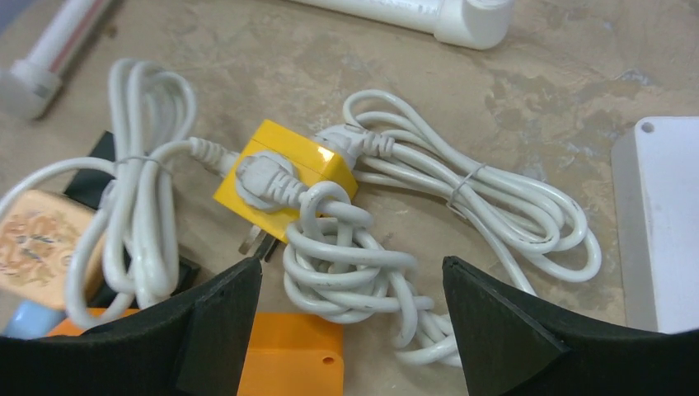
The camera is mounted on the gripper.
1. how much to nudge the hand left or right for the white box at (659, 223)
right 164 mm
2. The yellow cube socket at (310, 159) within 100 mm of the fingers' ends?
yes
3. How far in front of the tool tip does the white box at (659, 223) sit along the approach axis, ignoring sideways offset?
39 mm
4. Going 60 mm along the direction the fingers point: short of the white plug at (262, 177) still?
no
